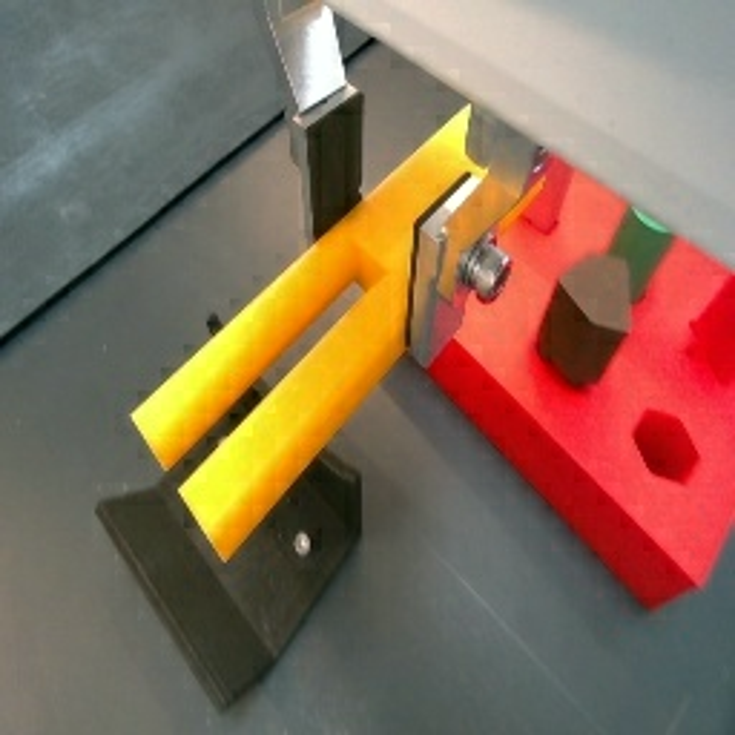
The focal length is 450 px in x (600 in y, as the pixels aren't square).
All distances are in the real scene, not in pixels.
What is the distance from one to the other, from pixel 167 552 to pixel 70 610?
0.072m

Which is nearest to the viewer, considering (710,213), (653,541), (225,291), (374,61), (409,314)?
(710,213)

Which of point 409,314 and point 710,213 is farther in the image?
point 409,314

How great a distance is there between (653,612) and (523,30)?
294 millimetres

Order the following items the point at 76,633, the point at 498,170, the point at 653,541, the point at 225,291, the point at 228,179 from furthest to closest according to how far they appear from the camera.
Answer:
the point at 228,179 > the point at 225,291 > the point at 76,633 > the point at 653,541 > the point at 498,170

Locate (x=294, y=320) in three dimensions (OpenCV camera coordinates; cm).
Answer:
(-2.1, -1.2, 14.6)

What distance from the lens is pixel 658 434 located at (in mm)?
276

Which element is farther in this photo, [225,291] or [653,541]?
[225,291]

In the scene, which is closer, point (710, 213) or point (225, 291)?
point (710, 213)

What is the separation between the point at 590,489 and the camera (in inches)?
10.14

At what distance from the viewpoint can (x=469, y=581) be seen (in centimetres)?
27.7

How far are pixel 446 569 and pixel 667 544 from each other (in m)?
0.120

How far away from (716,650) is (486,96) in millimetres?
306

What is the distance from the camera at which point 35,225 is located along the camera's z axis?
0.361 m

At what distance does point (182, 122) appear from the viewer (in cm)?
41.7

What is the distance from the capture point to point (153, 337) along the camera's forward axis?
358mm

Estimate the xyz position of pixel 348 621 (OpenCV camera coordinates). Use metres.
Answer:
(-0.006, 0.115, 0.269)

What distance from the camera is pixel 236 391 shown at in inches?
5.50

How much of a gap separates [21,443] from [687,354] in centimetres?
45.9

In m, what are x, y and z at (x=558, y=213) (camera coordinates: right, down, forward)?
(0.144, -0.083, 0.322)

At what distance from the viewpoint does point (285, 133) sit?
46.2 cm

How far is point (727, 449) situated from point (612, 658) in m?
0.113

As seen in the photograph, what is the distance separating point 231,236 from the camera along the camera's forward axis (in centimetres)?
40.2
